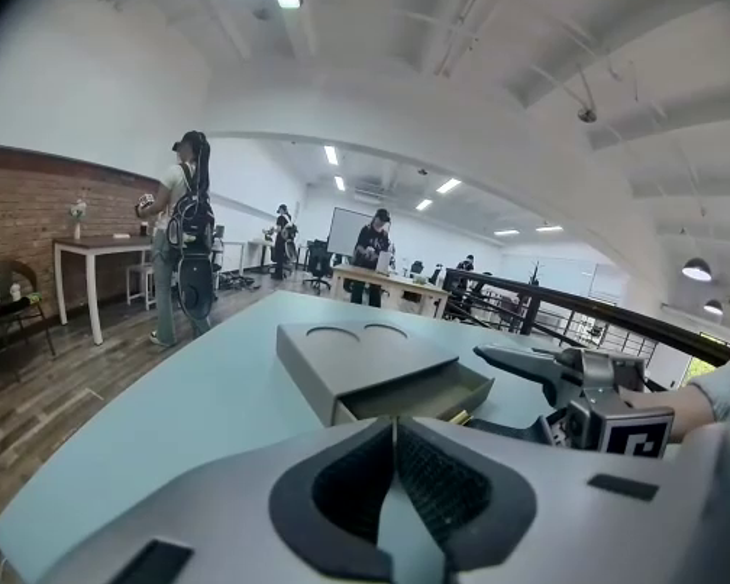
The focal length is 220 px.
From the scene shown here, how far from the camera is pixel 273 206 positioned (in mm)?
5125

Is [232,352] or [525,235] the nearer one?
[232,352]

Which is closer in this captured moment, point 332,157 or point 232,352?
point 232,352

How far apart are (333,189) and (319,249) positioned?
2503 mm

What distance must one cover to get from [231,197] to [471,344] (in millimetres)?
4375

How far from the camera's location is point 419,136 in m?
2.226

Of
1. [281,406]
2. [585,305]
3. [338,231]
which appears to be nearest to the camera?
[281,406]

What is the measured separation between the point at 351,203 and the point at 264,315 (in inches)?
232.51

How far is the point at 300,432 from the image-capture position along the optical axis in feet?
0.617

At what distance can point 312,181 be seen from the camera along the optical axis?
577.8 cm

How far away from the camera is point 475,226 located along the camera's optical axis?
17.639 ft

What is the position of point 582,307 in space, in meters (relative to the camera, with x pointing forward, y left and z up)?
(0.743, -1.022, -0.052)

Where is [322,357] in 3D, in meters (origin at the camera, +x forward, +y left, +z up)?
(0.250, 0.051, -0.076)

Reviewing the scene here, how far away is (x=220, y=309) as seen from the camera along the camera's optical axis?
7.984ft

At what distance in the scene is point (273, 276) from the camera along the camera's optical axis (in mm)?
4817

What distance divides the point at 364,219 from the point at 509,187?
101.47 inches

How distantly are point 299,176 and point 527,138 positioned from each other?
548.4cm

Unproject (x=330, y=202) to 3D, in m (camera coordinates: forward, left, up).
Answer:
(5.857, 0.951, 2.461)

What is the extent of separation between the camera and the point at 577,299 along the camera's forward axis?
777 mm

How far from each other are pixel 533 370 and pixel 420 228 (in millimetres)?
5881

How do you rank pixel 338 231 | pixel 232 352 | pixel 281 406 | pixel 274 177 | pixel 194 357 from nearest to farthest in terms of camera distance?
1. pixel 281 406
2. pixel 194 357
3. pixel 232 352
4. pixel 338 231
5. pixel 274 177

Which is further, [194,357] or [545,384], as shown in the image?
[194,357]

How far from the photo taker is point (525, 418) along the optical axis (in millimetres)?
247
